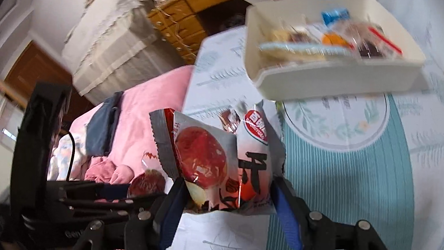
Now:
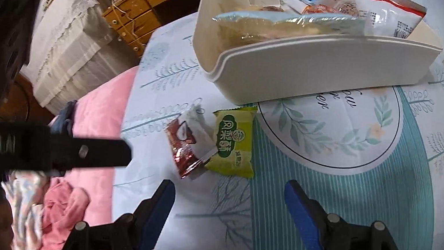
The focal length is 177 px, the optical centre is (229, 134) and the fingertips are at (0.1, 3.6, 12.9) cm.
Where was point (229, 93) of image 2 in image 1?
[265, 95]
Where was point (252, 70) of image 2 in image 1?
[280, 81]
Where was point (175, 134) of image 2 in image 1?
[227, 118]
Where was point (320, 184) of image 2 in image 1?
[318, 156]
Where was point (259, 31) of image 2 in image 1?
[287, 55]
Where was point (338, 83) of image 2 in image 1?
[339, 90]
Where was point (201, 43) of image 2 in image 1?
[248, 60]
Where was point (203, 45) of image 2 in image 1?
[249, 61]
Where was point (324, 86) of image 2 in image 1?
[329, 91]
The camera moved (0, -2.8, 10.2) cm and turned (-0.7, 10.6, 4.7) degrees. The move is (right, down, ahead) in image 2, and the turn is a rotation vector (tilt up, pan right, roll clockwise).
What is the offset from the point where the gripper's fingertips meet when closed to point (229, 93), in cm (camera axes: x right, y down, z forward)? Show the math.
Match in image 1: (265, 95)
Lens distortion: small
With the camera's turn undone = (265, 95) rotated by (0.7, -10.6, -4.7) degrees = (229, 92)
Parallax in y = 92 - 93 = -1 px, too small to triangulate
Estimated depth ~ 17.6 cm
Right of the camera = (x - centre x) * depth / focal length = (229 - 229) * 17.6 / 177 = 0.0 cm
Down from the camera = (y - centre y) * depth / focal length = (93 - 134) * 17.6 / 177 = -4.1 cm
Offset = (right, down, depth) - fingertips = (0.0, -4.1, 17.6) - (0.1, 3.6, 12.9) = (-0.1, -7.7, 4.7) cm
Between the fingers? no
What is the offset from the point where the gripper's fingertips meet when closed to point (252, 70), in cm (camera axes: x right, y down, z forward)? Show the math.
Match in image 1: (280, 81)
Lens distortion: too large to triangulate
Estimated depth ~ 14.0 cm
Right of the camera ~ 1.9 cm
Down from the camera ~ -5.4 cm
Offset = (right, down, depth) - fingertips = (1.9, -5.4, 14.0) - (0.1, 3.6, 12.9) = (1.8, -9.0, 1.1) cm
Between the fingers? no
